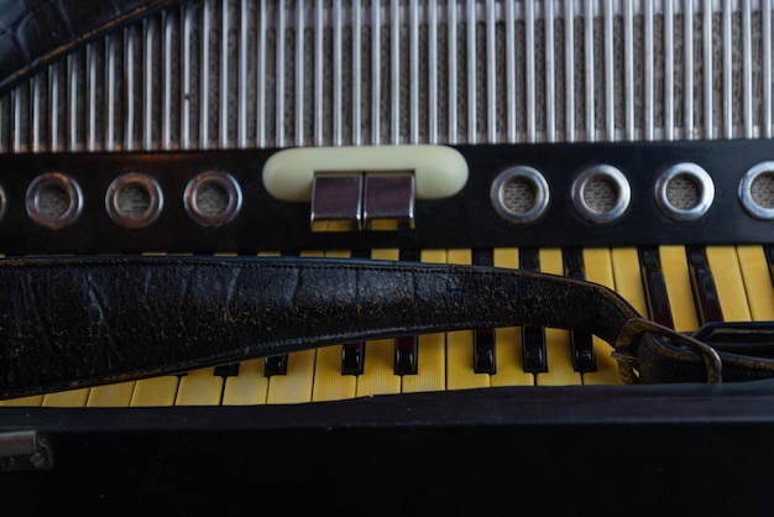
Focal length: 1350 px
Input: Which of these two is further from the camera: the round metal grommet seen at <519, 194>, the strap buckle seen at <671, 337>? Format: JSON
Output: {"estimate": "round metal grommet"}
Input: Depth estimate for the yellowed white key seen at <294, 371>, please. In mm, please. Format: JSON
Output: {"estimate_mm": 613}
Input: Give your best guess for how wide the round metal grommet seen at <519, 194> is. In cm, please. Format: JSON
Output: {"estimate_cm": 2.9}
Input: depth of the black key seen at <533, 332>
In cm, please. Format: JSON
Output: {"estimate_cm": 61.0}
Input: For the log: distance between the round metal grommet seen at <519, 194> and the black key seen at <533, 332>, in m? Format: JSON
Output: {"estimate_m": 0.074}
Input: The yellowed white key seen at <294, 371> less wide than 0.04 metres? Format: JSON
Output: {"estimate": true}
